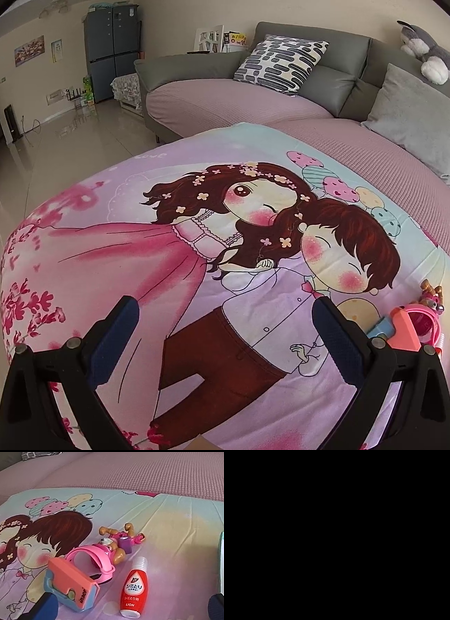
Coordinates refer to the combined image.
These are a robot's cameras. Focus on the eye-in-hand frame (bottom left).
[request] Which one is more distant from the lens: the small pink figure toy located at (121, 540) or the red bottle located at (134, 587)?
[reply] the small pink figure toy
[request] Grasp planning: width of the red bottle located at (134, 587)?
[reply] about 2.6 centimeters
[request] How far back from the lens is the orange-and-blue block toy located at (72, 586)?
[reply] about 18.4 centimeters
